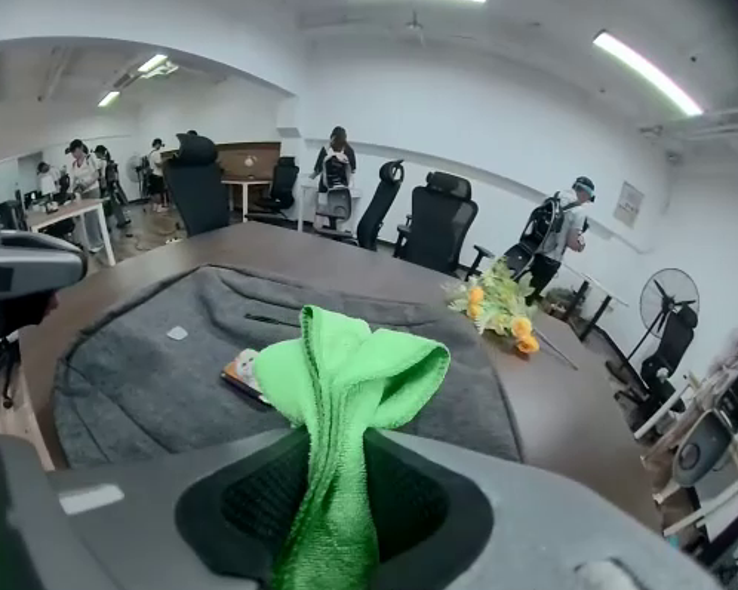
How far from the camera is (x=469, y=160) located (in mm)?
2766

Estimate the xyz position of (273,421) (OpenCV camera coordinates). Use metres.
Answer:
(-0.080, 0.108, 0.161)

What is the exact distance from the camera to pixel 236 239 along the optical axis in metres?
0.609

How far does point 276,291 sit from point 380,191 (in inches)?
61.30

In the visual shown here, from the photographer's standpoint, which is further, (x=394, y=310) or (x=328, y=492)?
(x=394, y=310)

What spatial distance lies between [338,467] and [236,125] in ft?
16.964

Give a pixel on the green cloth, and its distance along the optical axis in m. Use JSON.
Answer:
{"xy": [338, 393], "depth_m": 0.083}

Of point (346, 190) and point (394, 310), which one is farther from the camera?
point (346, 190)

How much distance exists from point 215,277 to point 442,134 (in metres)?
3.467

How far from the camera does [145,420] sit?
0.119 metres

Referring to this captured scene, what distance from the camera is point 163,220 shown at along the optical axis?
3.198 meters

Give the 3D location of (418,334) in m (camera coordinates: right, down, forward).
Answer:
(0.056, 0.043, 0.248)

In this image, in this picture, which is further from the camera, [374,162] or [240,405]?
[374,162]

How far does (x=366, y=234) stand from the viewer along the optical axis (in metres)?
1.543

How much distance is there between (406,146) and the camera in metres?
2.908

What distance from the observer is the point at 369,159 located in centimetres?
316.2

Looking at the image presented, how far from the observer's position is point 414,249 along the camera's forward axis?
5.773 ft

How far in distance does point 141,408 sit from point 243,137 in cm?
489.5

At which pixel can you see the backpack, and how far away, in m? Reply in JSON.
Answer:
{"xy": [145, 349], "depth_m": 0.172}
